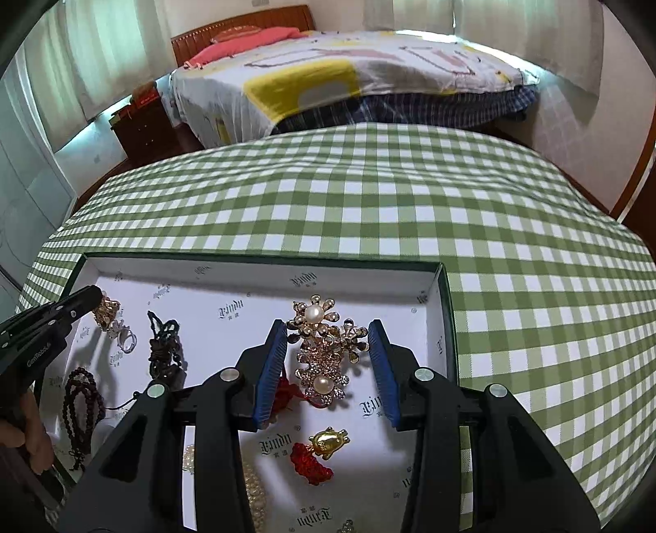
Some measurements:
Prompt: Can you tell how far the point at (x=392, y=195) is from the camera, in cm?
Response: About 19.9 cm

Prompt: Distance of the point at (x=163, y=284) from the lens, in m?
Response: About 0.178 m

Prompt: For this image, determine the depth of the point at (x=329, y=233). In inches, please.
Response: About 7.5 in

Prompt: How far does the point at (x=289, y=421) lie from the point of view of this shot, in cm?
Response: About 11.6 cm

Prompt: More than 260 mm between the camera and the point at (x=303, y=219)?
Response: No

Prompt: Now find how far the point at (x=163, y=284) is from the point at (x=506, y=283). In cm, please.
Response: About 26.7 cm

